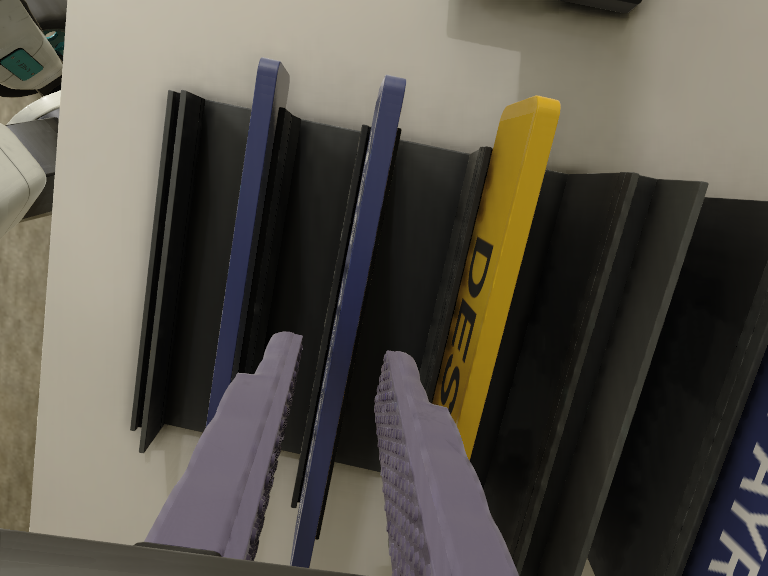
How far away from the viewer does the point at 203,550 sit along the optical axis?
0.275ft

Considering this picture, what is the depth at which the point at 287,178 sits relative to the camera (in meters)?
0.280

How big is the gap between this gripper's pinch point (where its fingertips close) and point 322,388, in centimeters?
4.5

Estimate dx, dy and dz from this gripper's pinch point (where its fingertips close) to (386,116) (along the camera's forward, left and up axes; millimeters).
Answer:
(-10, -18, 94)

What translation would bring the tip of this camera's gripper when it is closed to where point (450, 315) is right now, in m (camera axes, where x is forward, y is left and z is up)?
(0.023, -0.045, 0.020)

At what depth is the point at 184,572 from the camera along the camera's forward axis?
67 mm

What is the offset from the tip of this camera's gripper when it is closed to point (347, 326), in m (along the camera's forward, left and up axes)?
(0.007, -0.003, 0.017)

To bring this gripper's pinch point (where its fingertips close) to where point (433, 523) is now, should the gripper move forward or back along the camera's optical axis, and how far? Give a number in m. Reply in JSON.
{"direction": "back", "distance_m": 0.099}

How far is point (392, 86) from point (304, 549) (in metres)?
0.193

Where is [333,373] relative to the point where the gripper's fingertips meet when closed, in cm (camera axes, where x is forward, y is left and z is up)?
(1.1, 0.3, -0.2)

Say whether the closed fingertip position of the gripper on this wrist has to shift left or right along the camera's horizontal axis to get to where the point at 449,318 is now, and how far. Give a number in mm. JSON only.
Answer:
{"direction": "right", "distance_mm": 45}

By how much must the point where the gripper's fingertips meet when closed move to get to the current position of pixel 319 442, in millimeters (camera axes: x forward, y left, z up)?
(17, 10, -32)

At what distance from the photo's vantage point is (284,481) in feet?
1.085

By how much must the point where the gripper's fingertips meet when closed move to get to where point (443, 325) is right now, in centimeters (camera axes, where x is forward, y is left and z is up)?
(2.4, -4.2, 1.6)

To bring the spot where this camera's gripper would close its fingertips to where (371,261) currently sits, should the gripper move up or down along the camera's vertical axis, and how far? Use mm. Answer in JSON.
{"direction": "up", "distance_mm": 43}

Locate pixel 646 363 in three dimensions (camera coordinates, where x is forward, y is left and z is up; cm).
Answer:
(18.9, -9.2, -2.6)

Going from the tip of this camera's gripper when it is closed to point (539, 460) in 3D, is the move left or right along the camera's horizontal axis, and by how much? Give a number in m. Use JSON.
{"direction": "right", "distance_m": 0.082}

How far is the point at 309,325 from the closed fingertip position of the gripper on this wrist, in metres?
0.104
